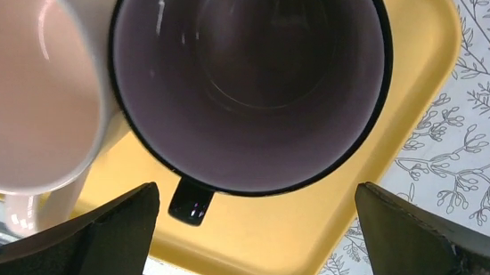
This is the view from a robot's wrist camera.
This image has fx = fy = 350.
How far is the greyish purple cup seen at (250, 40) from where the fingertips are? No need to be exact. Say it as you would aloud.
eight centimetres
